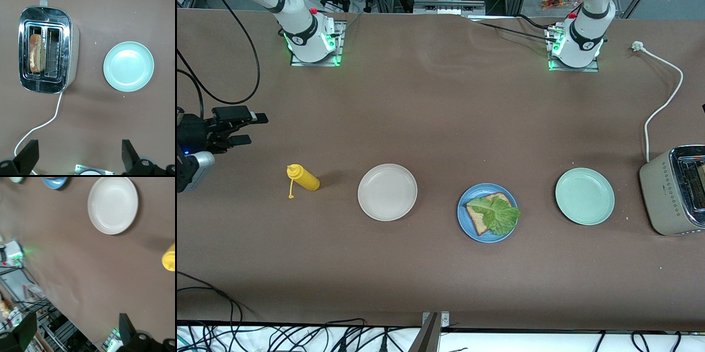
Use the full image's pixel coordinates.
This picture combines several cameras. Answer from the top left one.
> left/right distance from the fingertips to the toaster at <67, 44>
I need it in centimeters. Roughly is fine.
left 5 cm
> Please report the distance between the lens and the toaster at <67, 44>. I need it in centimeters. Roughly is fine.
approximately 40 cm
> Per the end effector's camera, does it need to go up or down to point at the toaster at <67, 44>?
up
